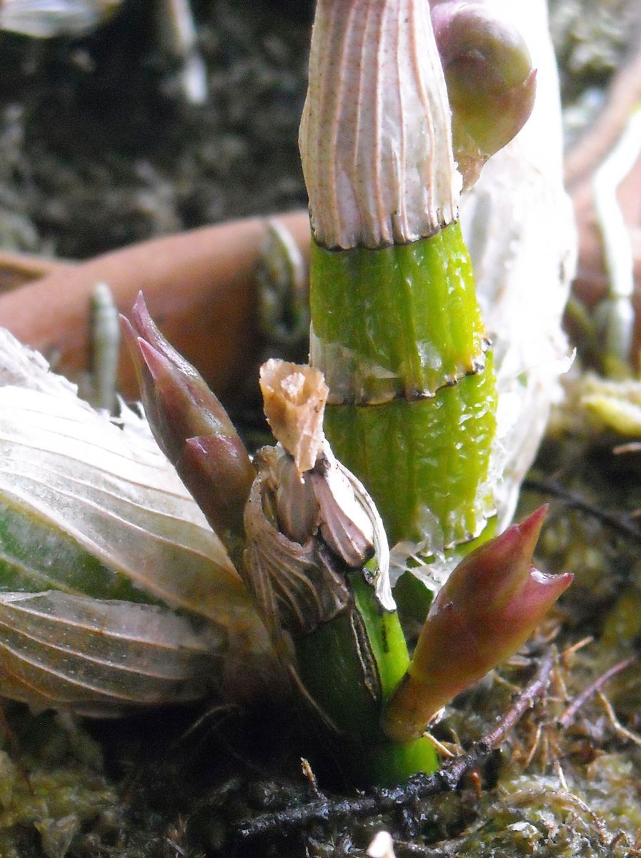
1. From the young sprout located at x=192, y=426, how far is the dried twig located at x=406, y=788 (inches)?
1.6 inches
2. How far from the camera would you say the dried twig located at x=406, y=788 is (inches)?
4.9 inches
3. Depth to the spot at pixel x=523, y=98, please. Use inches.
4.7 inches
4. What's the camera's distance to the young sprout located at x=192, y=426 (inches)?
4.5 inches
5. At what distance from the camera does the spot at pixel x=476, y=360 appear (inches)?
4.9 inches
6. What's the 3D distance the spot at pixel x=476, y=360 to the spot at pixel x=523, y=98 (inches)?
1.0 inches
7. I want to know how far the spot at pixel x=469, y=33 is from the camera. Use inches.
4.6 inches
